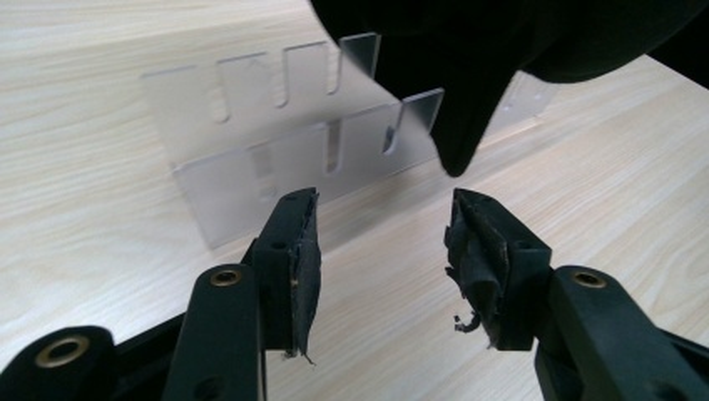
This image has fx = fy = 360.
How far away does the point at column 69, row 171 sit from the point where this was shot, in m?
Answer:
0.215 metres
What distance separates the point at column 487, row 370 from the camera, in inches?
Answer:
7.2 inches
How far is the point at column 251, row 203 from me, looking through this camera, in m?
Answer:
0.183 metres
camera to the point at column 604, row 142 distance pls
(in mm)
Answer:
320 millimetres
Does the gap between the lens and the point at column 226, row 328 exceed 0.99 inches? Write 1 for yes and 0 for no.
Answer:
1
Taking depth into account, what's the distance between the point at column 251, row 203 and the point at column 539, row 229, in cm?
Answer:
18.8 centimetres
